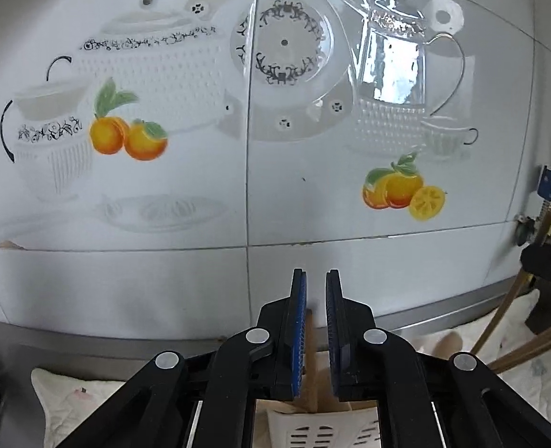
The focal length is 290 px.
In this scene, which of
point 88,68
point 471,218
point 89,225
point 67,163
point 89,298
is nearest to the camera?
point 88,68

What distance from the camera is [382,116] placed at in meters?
0.218

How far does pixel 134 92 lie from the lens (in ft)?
0.589

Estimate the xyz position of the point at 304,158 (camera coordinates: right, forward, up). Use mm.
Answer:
(22, 224, 51)

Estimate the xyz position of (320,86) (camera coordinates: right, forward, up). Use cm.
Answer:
(3.2, 20.1, 10.2)

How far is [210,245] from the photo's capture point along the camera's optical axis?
0.794 ft

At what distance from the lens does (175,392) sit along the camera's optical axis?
2.31 inches

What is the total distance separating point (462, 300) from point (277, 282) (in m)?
0.268

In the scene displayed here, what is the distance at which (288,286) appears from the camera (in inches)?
10.83

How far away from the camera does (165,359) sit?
0.068 metres

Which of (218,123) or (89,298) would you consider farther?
(89,298)

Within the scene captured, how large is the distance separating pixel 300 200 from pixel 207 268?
3.97 inches

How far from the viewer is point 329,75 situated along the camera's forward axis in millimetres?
198

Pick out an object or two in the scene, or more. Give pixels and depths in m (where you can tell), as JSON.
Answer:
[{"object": "wooden chopstick", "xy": [309, 353]}, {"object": "white slotted basket", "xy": [313, 439], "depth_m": 0.210}, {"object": "tiled wall", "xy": [266, 206], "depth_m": 0.235}, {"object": "quilted cloth", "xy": [85, 401]}]

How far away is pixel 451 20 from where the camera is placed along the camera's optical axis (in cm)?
18.4

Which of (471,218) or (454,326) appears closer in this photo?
(471,218)

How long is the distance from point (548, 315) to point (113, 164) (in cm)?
76.2

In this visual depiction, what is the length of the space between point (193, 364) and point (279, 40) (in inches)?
7.95
